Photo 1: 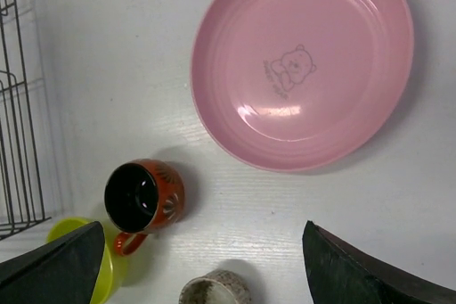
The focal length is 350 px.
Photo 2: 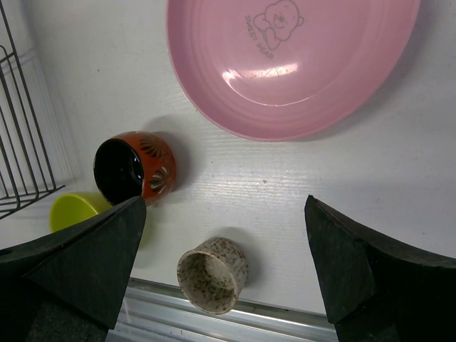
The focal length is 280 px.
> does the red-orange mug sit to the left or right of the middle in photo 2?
Left
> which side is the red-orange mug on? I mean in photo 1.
Left
